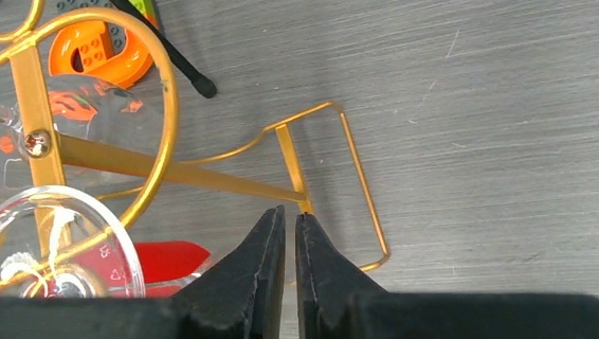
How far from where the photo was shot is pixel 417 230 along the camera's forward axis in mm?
431

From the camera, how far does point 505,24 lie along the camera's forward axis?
420mm

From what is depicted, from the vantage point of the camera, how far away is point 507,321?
0.03 meters

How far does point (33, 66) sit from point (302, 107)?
0.34 metres

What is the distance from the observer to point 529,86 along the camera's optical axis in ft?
1.35

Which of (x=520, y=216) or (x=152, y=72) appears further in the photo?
(x=152, y=72)

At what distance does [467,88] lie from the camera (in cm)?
42.6

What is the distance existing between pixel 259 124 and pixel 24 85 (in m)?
0.34

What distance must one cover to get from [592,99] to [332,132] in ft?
0.76

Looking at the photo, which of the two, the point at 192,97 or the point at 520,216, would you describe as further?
the point at 192,97

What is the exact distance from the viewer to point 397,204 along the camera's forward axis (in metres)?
0.44

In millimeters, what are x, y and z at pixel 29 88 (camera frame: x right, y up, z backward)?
(-89, 27, -149)

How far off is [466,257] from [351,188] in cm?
12.3

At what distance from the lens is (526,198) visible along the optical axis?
406mm

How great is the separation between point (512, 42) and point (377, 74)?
125mm

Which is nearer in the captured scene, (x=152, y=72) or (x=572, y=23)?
(x=572, y=23)

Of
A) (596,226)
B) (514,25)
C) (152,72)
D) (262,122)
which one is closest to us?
(596,226)

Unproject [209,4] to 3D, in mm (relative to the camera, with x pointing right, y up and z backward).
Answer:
(-101, 184, -510)

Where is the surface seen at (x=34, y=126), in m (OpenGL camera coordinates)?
(-0.085, 0.014, -0.145)

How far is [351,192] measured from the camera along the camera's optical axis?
45.1cm

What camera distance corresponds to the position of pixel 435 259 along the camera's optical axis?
42.4 cm

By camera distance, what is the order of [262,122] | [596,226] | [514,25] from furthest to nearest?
[262,122], [514,25], [596,226]

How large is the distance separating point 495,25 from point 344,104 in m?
0.16
